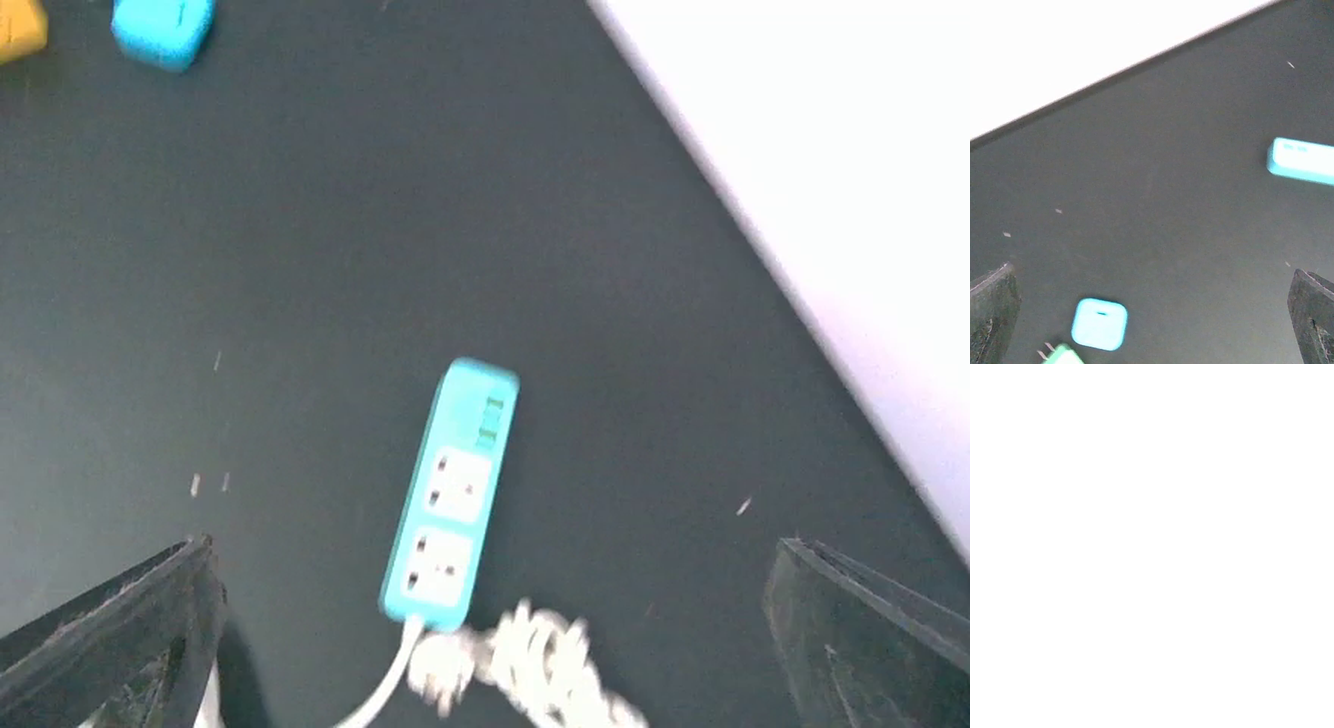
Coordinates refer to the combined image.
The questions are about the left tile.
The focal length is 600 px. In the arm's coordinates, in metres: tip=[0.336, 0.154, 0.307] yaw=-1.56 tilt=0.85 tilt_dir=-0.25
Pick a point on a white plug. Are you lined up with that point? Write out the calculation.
White plug: at (446, 669)
Going straight down, the gripper lands at: (355, 585)
Error right in the image ≈ 0.052 m
Error up in the image ≈ -0.046 m
Image right, in the arm's axes = (cos(yaw), sin(yaw)) = (cos(-1.56), sin(-1.56)) = (0.011, -1.000)
Image up, in the arm's axes = (-sin(yaw), cos(yaw)) = (1.000, 0.011)
Move = error right × image right + error up × image up = 0.052 × (0.011, -1.000) + (-0.046) × (1.000, 0.011) = (-0.045, -0.053) m
New position = tip + move = (0.336, 0.154) + (-0.045, -0.053) = (0.291, 0.101) m
Length of the move = √((-0.045)² + (-0.053)²) = 0.070 m
Lined up (within 0.02 m)? 0.070 ≥ 0.02, so no
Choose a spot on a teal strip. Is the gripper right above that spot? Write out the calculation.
Teal strip: at (451, 517)
Going straight down, the gripper lands at: (355, 585)
Error right in the image ≈ 0.051 m
Error up in the image ≈ 0.038 m
Image right, in the arm's axes = (cos(yaw), sin(yaw)) = (cos(-1.56), sin(-1.56)) = (0.011, -1.000)
Image up, in the arm's axes = (-sin(yaw), cos(yaw)) = (1.000, 0.011)
Move = error right × image right + error up × image up = 0.051 × (0.011, -1.000) + 0.038 × (1.000, 0.011) = (0.039, -0.051) m
New position = tip + move = (0.336, 0.154) + (0.039, -0.051) = (0.375, 0.103) m
Length of the move = √(0.039² + (-0.051)²) = 0.064 m
Lined up (within 0.02 m)? 0.064 ≥ 0.02, so no
